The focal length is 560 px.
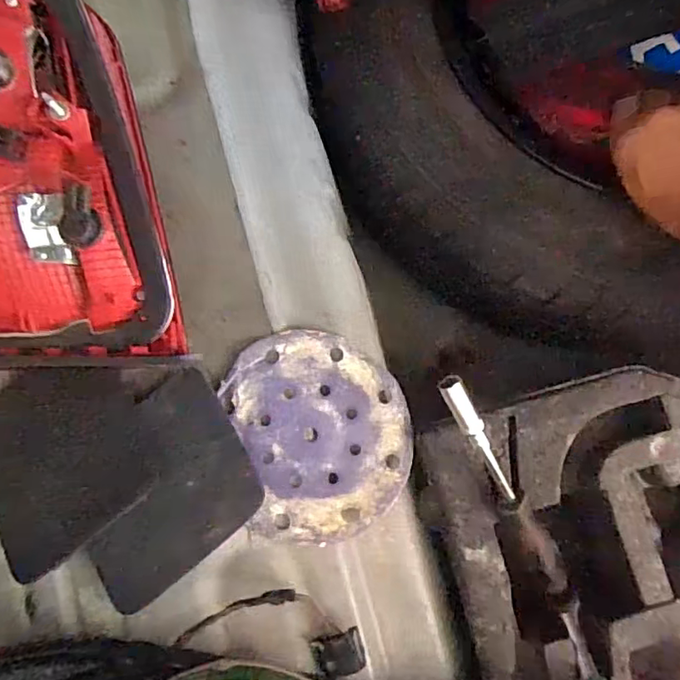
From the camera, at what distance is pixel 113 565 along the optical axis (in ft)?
1.20

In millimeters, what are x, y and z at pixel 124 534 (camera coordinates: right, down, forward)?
(-138, 126, 368)

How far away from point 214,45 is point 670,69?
44.7cm

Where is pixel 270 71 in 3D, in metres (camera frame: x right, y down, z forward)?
(-0.053, -0.207, 0.442)

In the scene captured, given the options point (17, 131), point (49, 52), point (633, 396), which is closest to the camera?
point (17, 131)

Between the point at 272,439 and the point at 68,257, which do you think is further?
the point at 272,439

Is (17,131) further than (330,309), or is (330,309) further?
(330,309)

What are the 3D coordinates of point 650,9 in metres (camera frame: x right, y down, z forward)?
(0.313, -0.332, 0.561)

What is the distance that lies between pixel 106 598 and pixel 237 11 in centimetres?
43.3

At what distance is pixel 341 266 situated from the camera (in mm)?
427

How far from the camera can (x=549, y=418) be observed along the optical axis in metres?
0.39

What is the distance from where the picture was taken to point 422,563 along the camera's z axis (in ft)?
1.29

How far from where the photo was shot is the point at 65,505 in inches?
14.29

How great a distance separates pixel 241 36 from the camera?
440mm

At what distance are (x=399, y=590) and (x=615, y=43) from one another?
56.4 centimetres

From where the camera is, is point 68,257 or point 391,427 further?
point 391,427

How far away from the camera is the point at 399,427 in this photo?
15.68 inches

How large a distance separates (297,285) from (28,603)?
0.28 meters

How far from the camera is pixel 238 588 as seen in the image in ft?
1.24

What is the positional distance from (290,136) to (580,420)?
0.30 m

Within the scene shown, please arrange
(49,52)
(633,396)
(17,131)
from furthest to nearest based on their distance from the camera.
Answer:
(633,396), (49,52), (17,131)

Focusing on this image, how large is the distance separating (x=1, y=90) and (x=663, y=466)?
0.48m

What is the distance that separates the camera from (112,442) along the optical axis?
1.218 feet
